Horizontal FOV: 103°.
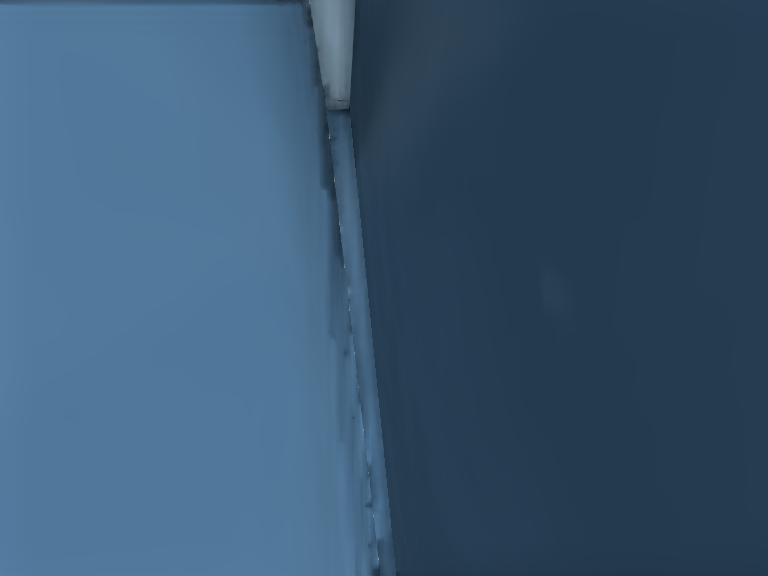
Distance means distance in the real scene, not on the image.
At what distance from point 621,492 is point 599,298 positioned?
6.3 centimetres

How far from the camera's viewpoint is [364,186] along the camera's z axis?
996 millimetres

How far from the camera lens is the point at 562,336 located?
12.0cm

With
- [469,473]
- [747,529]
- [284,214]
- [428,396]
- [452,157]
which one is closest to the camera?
[747,529]

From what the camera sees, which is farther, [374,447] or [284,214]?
[374,447]

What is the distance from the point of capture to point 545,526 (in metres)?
0.147

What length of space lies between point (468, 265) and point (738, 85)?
0.148m

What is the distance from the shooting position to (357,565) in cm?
25.5

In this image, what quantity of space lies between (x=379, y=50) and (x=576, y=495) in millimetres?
545

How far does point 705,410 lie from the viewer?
2.85 inches

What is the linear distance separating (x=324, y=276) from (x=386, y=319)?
536mm

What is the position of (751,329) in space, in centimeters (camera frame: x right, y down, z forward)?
(7.5, 0.8, 6.2)

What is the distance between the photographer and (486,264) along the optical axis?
179mm

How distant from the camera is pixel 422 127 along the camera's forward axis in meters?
0.276

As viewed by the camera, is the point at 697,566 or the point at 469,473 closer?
the point at 697,566

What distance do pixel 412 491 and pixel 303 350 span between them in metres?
0.670

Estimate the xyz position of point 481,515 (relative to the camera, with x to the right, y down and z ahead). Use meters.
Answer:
(0.075, 0.175, 0.236)

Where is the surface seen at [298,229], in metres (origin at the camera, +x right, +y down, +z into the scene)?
(-0.039, -0.026, 0.139)

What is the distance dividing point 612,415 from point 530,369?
0.149 ft

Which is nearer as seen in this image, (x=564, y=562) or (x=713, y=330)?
(x=713, y=330)

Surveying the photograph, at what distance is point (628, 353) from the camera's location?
91 millimetres

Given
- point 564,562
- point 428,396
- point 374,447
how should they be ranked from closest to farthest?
point 564,562, point 428,396, point 374,447

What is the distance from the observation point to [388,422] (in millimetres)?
1117
